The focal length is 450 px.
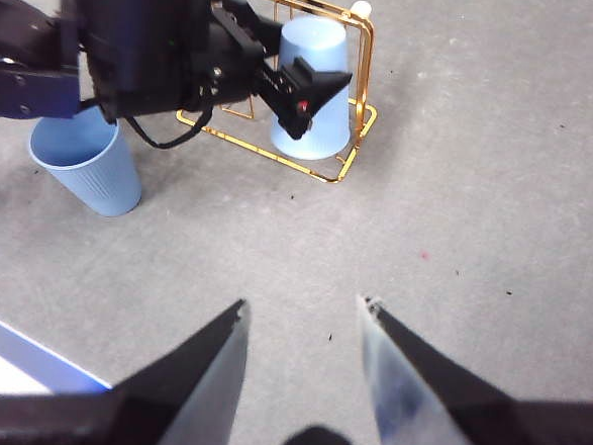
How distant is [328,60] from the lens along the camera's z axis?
0.358 meters

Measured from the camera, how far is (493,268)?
46.7 cm

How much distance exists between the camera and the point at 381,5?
67.4cm

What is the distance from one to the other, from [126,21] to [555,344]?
44.4 cm

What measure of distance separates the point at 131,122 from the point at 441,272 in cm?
35.0

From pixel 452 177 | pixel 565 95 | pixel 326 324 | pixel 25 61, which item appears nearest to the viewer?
pixel 25 61

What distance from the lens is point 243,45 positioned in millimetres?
321

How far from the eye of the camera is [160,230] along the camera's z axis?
50.0 centimetres

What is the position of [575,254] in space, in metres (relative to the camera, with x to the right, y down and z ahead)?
(0.293, 0.033, 0.472)

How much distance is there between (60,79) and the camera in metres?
0.286

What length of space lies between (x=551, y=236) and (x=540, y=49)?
296 mm

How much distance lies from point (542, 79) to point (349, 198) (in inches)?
12.63

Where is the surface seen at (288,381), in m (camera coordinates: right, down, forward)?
(-0.007, 0.146, 0.419)

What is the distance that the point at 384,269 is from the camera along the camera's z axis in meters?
0.471

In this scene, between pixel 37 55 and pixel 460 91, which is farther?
pixel 460 91

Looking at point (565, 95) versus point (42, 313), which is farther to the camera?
point (565, 95)

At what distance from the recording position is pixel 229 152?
550mm
